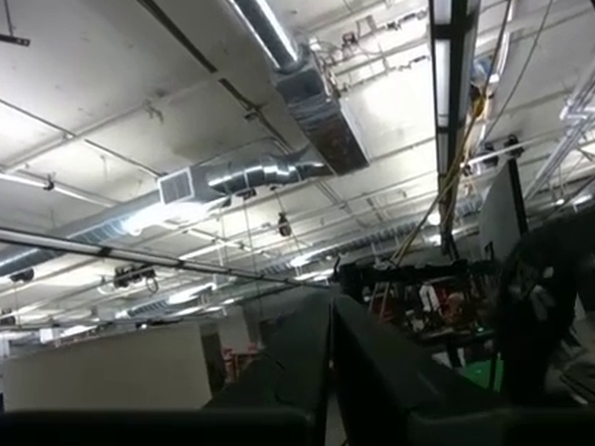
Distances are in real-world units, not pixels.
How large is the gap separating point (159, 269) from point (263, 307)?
1.328 metres

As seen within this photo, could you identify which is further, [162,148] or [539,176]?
[539,176]

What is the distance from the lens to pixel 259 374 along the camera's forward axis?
0.218ft

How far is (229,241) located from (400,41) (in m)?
3.186

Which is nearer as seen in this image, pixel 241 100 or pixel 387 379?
pixel 387 379

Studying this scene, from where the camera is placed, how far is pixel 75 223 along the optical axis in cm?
414.9

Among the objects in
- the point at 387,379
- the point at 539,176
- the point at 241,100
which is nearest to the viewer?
the point at 387,379

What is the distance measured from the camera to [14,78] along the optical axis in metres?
2.561

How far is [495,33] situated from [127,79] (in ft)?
8.024

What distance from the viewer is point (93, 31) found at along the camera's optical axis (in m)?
2.431

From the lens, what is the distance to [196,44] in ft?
8.857

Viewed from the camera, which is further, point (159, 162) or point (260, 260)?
point (260, 260)

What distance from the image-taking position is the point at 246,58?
2.919m

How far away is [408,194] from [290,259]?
5.228 feet

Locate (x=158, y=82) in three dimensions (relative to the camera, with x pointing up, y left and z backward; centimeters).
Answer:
(89.9, 89.2, -291.2)

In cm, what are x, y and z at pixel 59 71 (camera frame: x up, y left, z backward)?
(87.8, 137.5, -260.8)

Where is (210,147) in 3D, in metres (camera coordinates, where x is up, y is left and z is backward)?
(0.621, 0.716, -3.737)

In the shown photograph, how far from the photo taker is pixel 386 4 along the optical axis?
2731 millimetres

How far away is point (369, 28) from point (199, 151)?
5.392 feet

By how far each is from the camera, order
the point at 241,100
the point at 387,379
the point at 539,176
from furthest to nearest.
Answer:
the point at 539,176 → the point at 241,100 → the point at 387,379

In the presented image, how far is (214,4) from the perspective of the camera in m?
2.482

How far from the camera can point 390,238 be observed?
553.0 cm

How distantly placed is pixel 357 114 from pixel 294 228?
2.094m
